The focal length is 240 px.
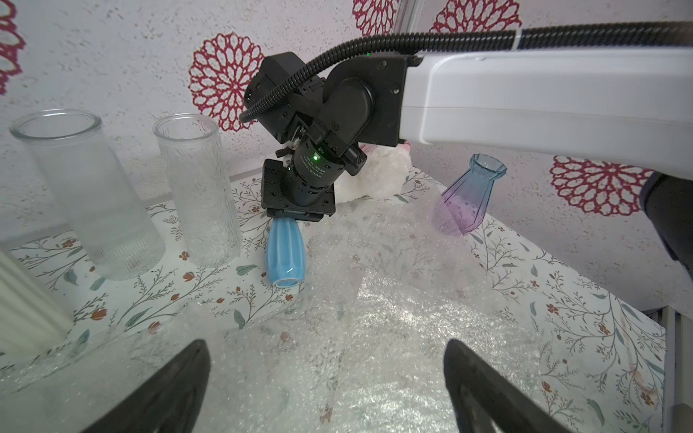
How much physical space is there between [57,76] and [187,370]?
1.453ft

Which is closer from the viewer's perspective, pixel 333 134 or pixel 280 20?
pixel 333 134

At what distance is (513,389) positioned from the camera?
0.07 m

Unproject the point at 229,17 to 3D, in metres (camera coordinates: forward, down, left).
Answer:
(0.397, -0.304, 0.165)

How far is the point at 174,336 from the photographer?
0.30m

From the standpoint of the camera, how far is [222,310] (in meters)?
0.33

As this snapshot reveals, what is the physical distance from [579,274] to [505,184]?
0.737 ft

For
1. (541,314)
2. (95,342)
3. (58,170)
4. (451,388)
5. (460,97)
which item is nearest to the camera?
(451,388)

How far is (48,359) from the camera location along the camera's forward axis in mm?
264

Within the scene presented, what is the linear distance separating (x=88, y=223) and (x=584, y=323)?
0.73m

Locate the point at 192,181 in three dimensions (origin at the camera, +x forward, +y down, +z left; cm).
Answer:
(28.3, -3.6, 15.9)

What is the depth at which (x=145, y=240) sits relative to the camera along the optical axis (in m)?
0.34

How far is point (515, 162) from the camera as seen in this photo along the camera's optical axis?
0.56 m

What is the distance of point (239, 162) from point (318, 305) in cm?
36.9

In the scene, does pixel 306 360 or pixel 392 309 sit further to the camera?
pixel 392 309

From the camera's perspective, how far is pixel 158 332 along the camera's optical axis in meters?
0.30

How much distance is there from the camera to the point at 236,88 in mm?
468

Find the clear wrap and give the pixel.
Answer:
(375,337)
